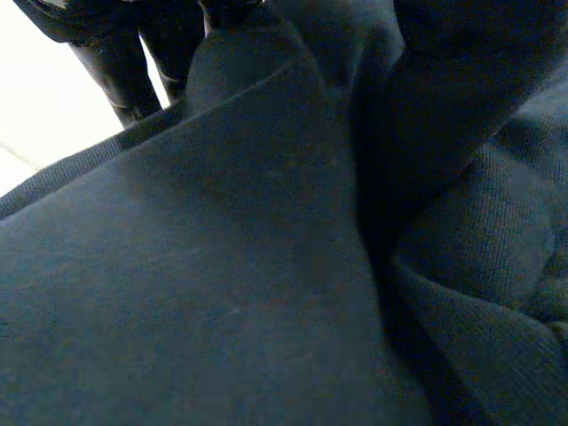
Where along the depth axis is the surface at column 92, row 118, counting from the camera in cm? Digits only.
44.9

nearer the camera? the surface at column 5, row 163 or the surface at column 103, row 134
surface at column 5, row 163

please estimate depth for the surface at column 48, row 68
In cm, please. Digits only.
42.0

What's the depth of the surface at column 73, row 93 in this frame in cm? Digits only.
43.4

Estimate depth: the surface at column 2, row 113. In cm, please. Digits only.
41.8

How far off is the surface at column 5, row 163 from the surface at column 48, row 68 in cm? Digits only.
12.6

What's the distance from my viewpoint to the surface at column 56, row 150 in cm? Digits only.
44.6

